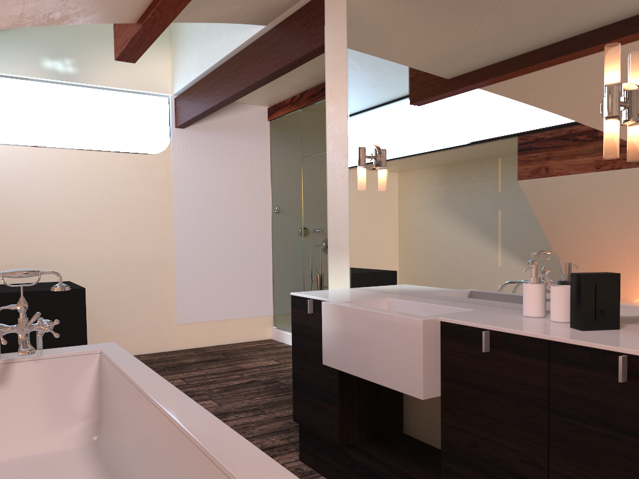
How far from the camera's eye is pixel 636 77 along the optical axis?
163 centimetres

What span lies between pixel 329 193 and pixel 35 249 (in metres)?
3.06

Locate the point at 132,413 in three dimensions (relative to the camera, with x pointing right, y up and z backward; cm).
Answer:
(-63, -51, -186)

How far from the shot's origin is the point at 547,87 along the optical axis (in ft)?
6.19

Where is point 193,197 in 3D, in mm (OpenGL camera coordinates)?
(-1263, 642, -5528)

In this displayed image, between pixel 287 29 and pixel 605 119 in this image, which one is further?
pixel 287 29

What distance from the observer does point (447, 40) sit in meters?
2.29

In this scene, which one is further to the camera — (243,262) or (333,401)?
(243,262)

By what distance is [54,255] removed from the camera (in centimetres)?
488

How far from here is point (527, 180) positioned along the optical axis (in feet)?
6.42

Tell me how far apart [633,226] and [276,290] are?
14.9ft

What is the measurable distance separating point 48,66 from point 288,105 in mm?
2190

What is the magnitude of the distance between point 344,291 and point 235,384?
1.85 m

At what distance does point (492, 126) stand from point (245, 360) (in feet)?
11.6

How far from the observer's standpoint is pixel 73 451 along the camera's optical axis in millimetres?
2182

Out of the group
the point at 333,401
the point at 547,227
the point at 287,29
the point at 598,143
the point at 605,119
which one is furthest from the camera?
the point at 287,29

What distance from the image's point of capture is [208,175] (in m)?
5.61

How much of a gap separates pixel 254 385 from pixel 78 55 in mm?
3350

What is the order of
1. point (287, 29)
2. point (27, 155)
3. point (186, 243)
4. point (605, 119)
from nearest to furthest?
point (605, 119) < point (287, 29) < point (27, 155) < point (186, 243)

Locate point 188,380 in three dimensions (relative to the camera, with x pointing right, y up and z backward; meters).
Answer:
(-1.03, -0.94, -4.36)

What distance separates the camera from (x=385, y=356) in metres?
1.98

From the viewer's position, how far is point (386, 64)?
262 cm
